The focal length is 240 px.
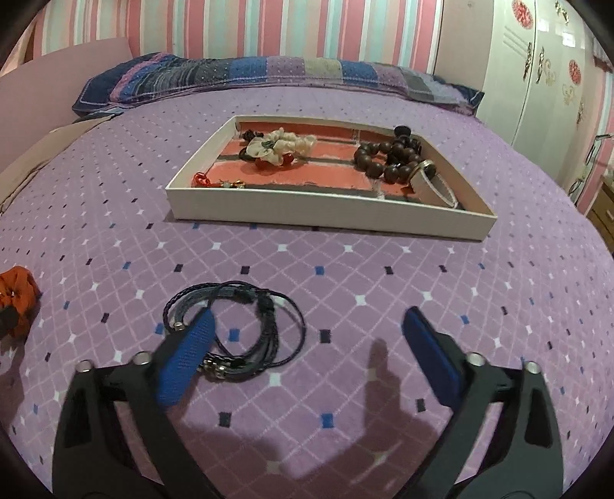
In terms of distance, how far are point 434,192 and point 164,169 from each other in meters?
0.34

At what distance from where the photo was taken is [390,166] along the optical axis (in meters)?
0.27

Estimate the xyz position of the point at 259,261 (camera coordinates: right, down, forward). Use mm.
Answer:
(-35, 13, 173)

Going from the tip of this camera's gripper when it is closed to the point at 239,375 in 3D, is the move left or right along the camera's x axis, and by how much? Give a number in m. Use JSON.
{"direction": "left", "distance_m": 0.035}

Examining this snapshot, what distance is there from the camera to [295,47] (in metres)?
1.17

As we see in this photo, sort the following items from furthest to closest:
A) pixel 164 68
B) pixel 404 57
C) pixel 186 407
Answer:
pixel 404 57 > pixel 164 68 > pixel 186 407

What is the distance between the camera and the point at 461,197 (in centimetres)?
25.9

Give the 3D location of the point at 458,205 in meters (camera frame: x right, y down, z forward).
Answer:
(0.194, -0.049, 0.256)

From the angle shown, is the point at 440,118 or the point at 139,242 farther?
the point at 440,118

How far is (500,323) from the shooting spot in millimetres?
137

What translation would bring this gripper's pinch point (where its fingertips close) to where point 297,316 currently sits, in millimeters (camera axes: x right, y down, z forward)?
(-7, 8, 12)

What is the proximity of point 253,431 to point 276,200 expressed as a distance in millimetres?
161

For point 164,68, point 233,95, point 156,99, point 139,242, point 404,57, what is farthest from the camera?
point 404,57

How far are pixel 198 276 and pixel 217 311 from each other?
35mm

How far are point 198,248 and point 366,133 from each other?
0.33 m

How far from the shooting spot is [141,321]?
0.13 metres

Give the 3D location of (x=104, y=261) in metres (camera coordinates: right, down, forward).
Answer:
(-0.183, 0.016, 0.156)

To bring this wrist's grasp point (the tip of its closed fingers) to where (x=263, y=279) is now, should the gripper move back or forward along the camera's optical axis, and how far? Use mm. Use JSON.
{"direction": "forward", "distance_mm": 32}

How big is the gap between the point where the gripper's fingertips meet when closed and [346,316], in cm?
2.9

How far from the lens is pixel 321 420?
0.318 ft

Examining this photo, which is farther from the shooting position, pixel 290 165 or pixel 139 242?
pixel 290 165

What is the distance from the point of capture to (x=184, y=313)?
13.1cm

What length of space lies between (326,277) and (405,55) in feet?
6.01

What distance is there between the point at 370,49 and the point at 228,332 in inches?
70.86

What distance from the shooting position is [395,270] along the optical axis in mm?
174

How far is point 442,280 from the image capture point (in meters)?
0.17

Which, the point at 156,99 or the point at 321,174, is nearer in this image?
the point at 321,174
